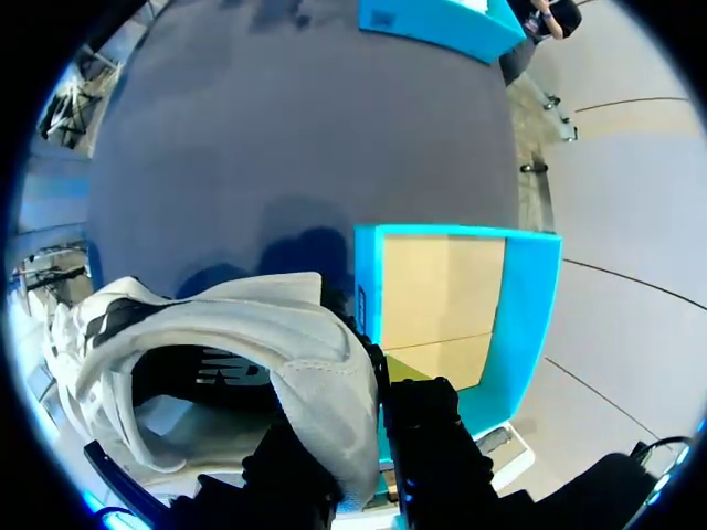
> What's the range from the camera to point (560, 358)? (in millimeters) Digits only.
1247
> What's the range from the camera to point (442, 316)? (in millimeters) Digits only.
404
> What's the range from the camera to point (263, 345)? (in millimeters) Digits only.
77
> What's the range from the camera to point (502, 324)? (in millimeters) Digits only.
412
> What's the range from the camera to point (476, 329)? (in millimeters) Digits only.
429
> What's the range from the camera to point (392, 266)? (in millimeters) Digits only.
366
